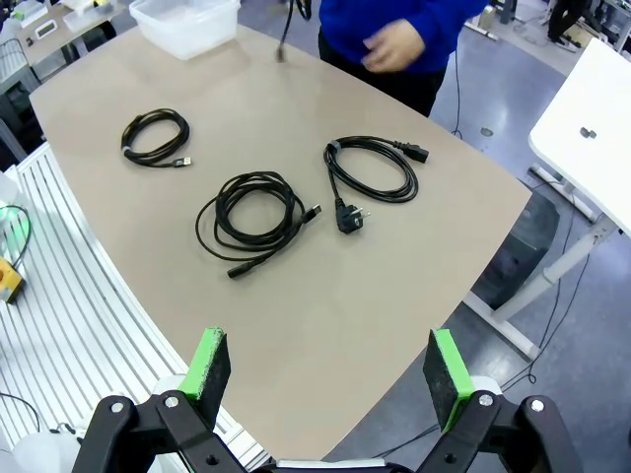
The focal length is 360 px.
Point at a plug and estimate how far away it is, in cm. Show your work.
Pixel: (349, 217)
Opposite edges: (336, 212), (362, 225)
Size in the image = sqrt((362 - 336)^2 + (225 - 212)^2) = 29 px
True size: about 4.2 cm
Distance from the camera = focal length * true size / size in the image = 360 * 4.2 / 29 = 52.1 cm
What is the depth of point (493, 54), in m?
2.370
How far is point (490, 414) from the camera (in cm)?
8.7
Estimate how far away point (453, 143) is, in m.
0.618
